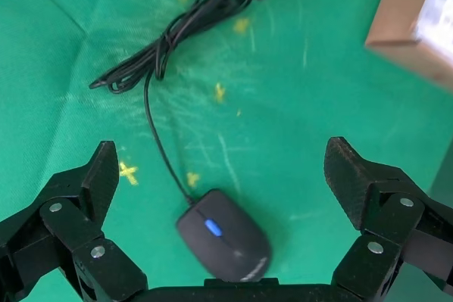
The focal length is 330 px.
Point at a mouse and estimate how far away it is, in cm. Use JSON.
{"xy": [225, 235], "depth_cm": 29.4}
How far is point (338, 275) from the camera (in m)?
0.07
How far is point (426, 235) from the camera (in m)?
0.10
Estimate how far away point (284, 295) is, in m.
0.07
